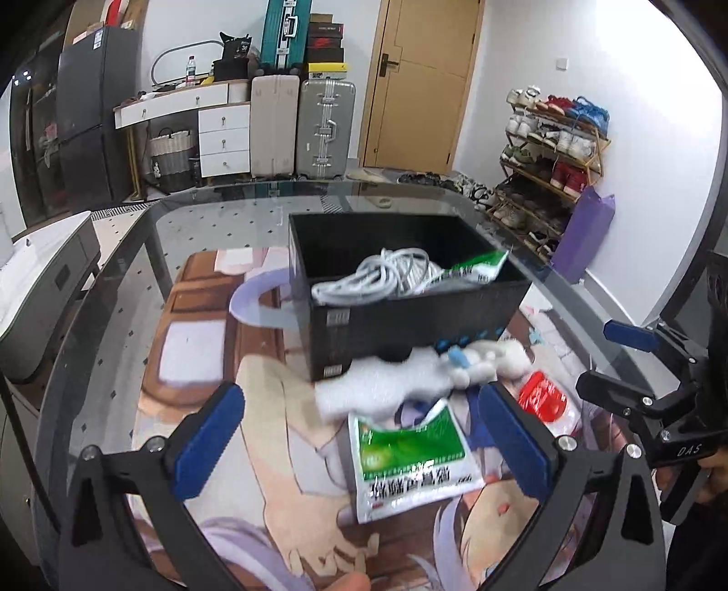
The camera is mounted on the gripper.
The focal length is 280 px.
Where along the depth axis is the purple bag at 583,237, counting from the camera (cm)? The depth is 105.8 cm.
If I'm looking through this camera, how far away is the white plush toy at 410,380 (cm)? The camera is 17.9 cm from the white plush toy at 410,380.
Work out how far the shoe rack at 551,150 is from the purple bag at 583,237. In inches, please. Somewhere around 20.3 in.
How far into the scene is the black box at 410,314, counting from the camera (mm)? It's roughly 171 mm from the lens.
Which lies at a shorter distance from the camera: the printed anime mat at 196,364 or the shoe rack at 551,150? Closer: the printed anime mat
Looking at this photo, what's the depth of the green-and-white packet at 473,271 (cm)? The camera is 19.4 cm from the green-and-white packet at 473,271.
